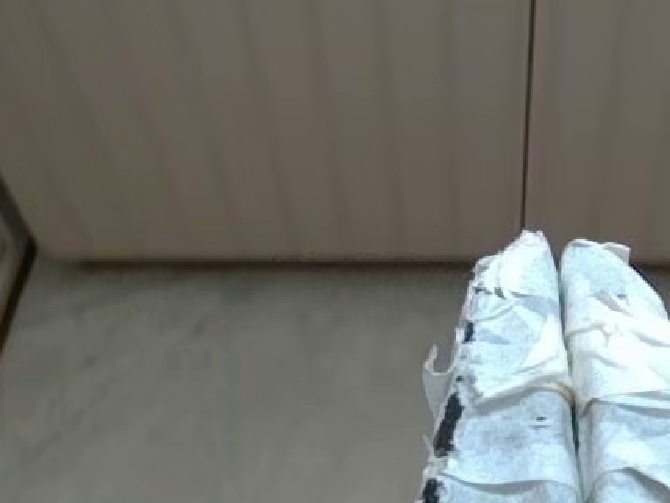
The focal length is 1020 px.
distance between the tiled floor at pixel [174, 466] and the surface at [389, 174]: 304 mm.
range the surface at [224, 230] to the surface at [361, 371]: 172 mm.
distance from camera to the tiled floor at pixel [174, 466]: 870 mm.
camera depth of the surface at [463, 249]: 902 mm.
measured depth of the surface at [224, 230]: 914 mm.
proximity winner the surface at [647, 211] vs the surface at [213, 0]: The surface at [213, 0].
range to the surface at [389, 174]: 835 mm.
the surface at [75, 217] depth value: 918 mm.
